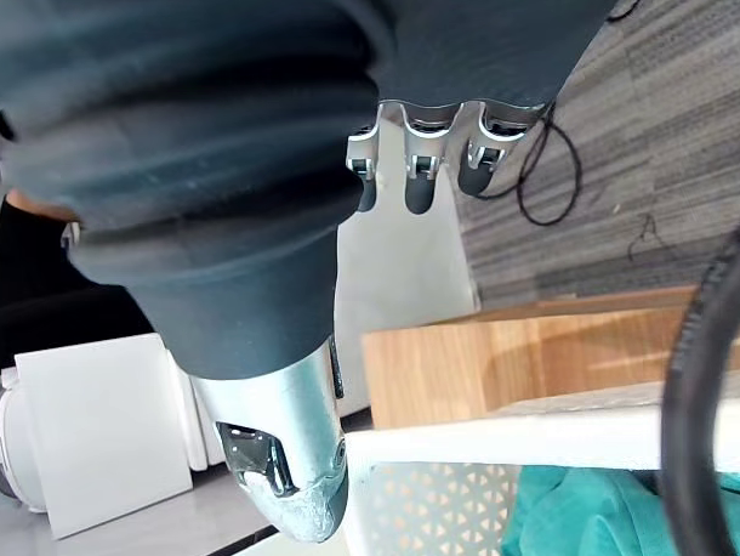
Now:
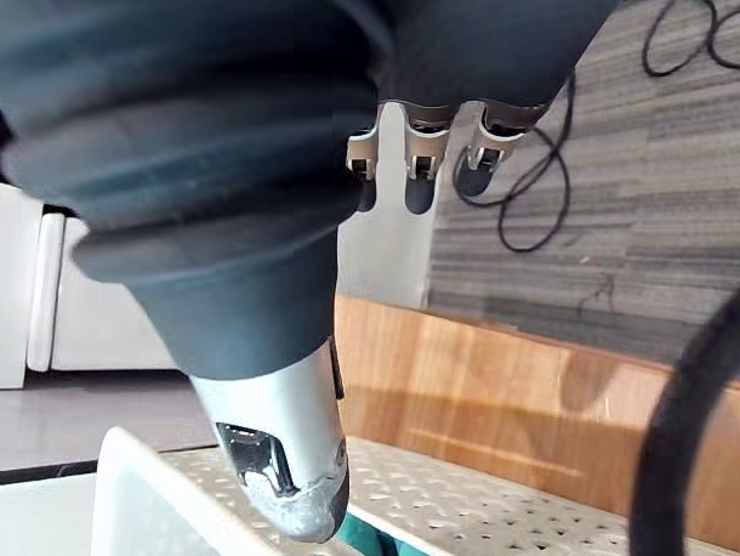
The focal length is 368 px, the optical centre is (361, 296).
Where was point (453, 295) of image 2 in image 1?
[501, 286]
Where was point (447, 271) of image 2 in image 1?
[487, 266]
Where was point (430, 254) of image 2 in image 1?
[466, 256]
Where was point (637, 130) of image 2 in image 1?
[618, 74]
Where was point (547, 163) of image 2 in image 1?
[545, 135]
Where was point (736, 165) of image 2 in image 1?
[726, 71]
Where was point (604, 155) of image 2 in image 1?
[596, 108]
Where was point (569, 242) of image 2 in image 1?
[595, 198]
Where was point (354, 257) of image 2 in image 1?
[401, 284]
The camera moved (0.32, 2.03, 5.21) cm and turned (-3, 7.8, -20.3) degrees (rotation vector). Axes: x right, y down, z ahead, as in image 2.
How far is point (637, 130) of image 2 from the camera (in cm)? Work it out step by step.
Match in image 1: (618, 74)
Lens distortion: small
Corrected for the turn = (618, 74) rotated by (3, -7.8, 20.3) degrees = (613, 158)
Parallax in y = 158 - 130 = 28 px
Pixels from centre = 158 - 296 = -138 px
Depth = (focal length * move down - pixels from centre * move ahead) / parallax = (368 * 2.03 - (-138) * 5.21) / 28 = (747.04 - (-718.98)) / 28 = 1466.02 / 28 = 52.4 cm
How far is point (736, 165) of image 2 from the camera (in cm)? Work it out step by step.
Match in image 1: (726, 71)
Lens distortion: too large to triangulate
Estimated depth ~ 44.0 cm
